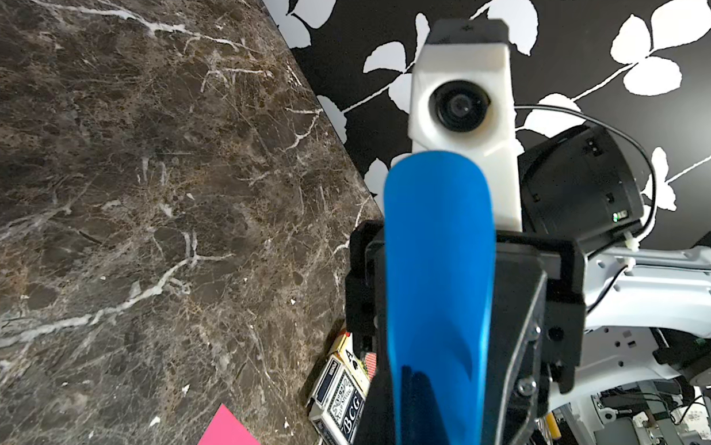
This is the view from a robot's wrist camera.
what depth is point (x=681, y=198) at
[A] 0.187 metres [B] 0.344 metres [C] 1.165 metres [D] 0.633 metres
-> D
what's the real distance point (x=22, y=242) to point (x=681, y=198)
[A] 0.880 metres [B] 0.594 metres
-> A
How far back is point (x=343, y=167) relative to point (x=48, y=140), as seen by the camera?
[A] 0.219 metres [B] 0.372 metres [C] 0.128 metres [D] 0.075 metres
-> B
